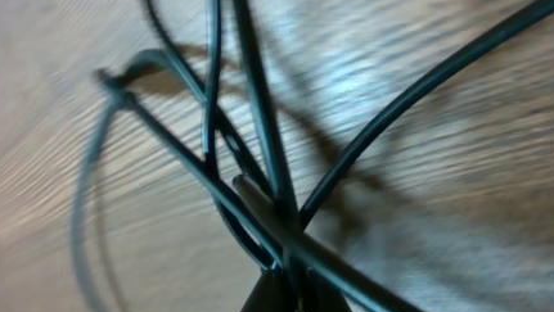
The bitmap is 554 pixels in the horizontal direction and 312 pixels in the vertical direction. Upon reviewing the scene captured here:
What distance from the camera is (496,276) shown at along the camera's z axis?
95 mm

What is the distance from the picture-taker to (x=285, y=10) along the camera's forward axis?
0.11 meters

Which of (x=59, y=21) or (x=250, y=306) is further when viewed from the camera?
(x=59, y=21)

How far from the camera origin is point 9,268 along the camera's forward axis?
0.33m

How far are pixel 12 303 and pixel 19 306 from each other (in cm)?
1.6

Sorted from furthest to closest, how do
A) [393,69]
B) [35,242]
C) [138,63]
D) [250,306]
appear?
[35,242] → [138,63] → [393,69] → [250,306]

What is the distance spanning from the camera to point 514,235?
0.294ft

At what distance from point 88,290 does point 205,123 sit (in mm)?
165

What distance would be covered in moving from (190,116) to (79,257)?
0.462 ft

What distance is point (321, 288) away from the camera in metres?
0.08

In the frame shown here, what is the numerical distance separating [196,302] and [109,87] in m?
0.10

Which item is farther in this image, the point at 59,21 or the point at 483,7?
the point at 59,21

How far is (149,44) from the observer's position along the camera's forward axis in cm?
14.9

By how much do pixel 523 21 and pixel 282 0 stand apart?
0.193 ft

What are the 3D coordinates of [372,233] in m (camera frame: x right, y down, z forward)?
(0.026, 0.021, 0.113)

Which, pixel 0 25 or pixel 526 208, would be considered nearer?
pixel 526 208

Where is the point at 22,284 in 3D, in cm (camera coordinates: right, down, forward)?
(-18.5, 9.3, 31.6)

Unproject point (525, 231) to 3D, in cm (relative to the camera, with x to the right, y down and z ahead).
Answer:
(5.4, 1.6, 8.8)

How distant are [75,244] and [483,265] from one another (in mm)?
215

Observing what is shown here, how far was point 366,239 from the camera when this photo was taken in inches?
4.50

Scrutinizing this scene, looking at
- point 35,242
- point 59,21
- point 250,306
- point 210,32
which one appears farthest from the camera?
point 35,242

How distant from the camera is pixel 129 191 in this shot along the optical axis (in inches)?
7.31

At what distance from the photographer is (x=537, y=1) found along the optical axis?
74 mm
